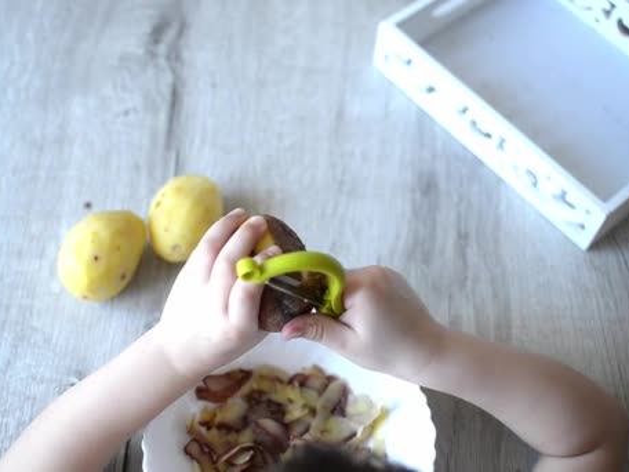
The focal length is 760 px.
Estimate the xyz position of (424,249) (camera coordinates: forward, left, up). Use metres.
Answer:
(0.71, -0.10, -0.01)

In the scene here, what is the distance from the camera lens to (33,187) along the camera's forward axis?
717 millimetres

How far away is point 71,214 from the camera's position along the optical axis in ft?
2.31

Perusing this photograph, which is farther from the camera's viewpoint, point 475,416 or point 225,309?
point 475,416

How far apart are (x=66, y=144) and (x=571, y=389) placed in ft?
1.68

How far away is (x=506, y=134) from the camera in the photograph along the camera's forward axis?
0.70 metres

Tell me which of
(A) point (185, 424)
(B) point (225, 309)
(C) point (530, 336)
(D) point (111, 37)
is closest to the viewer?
(B) point (225, 309)

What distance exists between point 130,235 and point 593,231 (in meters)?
0.41

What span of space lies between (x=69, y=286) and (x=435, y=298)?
12.7 inches

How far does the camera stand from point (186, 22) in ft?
2.69

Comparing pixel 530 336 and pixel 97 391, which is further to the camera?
pixel 530 336

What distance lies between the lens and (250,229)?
0.49 m

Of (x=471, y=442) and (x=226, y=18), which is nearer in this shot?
(x=471, y=442)

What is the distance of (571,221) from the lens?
0.71m

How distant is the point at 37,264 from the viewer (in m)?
0.68

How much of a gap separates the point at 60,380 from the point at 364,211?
0.31 meters

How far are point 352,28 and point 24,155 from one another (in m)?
0.37

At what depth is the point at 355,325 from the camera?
1.63ft

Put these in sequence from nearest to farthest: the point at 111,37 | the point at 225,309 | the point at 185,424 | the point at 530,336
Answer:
1. the point at 225,309
2. the point at 185,424
3. the point at 530,336
4. the point at 111,37

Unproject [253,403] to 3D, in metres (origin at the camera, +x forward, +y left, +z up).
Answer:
(0.59, 0.05, -0.13)

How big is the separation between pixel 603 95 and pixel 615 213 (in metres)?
0.15

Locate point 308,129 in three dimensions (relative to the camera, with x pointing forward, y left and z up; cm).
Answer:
(77, 1, 11)

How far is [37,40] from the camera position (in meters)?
0.80
